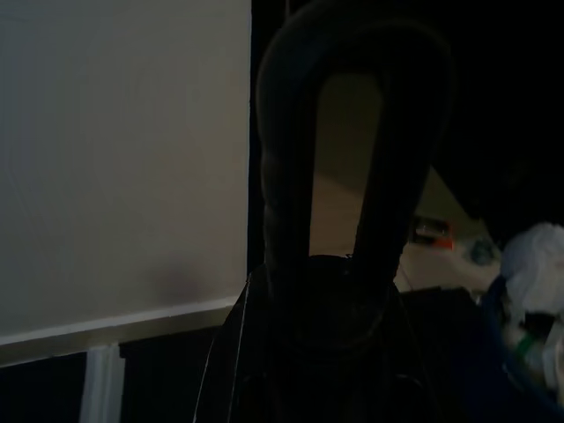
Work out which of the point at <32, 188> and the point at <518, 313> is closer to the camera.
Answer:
point at <32, 188>
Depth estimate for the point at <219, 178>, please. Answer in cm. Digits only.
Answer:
49.7
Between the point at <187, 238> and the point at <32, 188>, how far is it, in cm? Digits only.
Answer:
21.8
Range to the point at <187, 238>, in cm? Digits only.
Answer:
57.2
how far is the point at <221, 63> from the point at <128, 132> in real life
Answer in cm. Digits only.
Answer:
13.7
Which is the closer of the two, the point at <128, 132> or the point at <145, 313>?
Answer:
point at <128, 132>
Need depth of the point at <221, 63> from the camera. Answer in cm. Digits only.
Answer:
38.2
